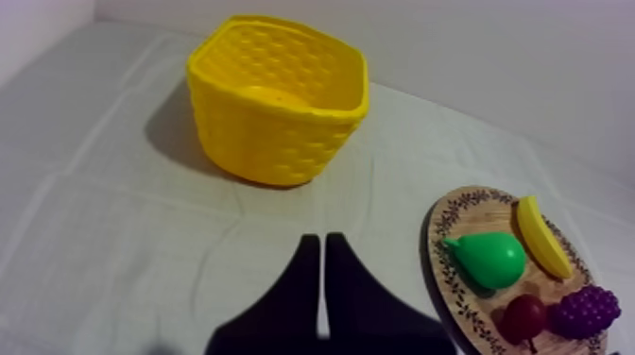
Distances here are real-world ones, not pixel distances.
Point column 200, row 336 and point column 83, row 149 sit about 0.25m from each other.
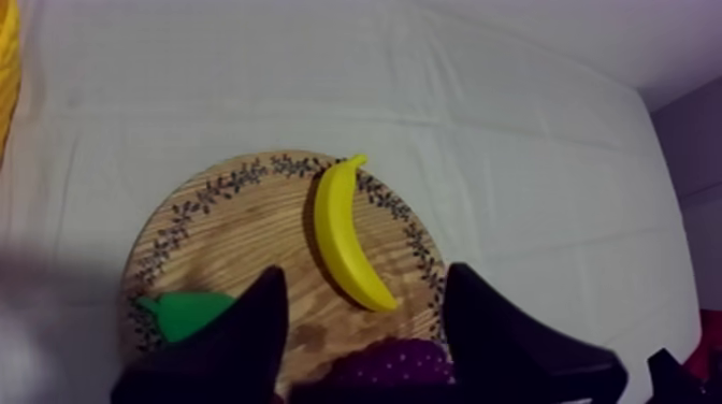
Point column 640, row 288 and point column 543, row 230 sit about 0.31m from each other.
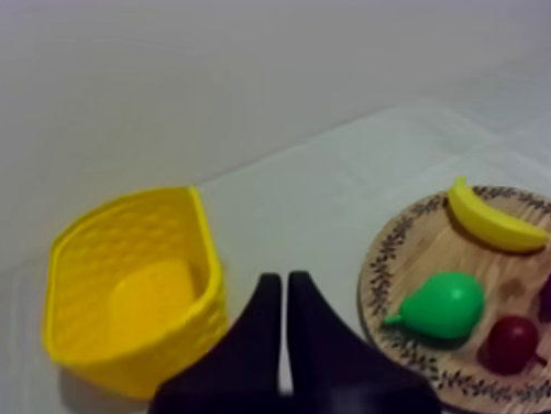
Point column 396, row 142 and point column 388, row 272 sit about 0.31m from each other.
